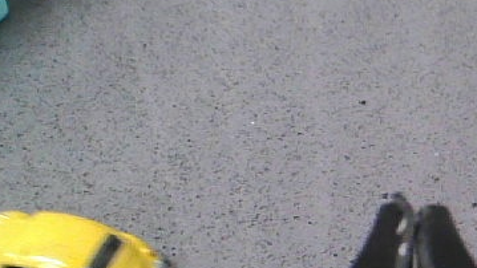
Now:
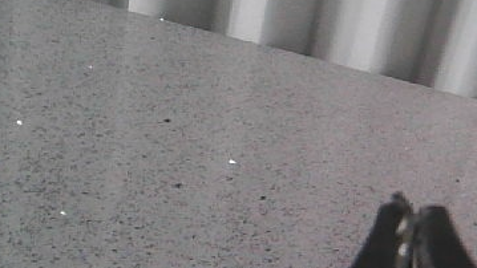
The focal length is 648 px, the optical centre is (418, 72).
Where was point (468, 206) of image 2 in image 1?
out of view
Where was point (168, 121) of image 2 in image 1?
[364, 103]
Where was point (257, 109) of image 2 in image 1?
[453, 70]
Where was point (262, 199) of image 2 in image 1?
[474, 207]
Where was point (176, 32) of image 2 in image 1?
out of view
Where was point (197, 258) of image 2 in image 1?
out of view
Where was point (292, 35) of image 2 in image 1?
out of view
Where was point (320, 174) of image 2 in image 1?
out of view
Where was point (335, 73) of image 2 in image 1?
out of view
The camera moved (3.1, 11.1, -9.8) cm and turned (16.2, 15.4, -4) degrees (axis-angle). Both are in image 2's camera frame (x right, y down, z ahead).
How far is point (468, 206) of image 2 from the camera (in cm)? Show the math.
Match in image 1: out of view, so can't triangulate
Depth ~ 55.0 cm
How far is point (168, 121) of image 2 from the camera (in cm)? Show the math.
Match in image 1: (364, 103)
Lens distortion: small
With the camera's turn undone = (364, 103) rotated by (-16.2, -15.4, 4) degrees = (161, 293)
Parallax in y = 293 - 121 = 172 px
Pixels from centre = 293 - 72 = 221 px
Depth = (focal length * move down - pixels from centre * move ahead) / parallax = (648 * 11.1 - 221 * (-9.8)) / 172 = (7192.8 - (-2165.8)) / 172 = 9358.6 / 172 = 54.4 cm
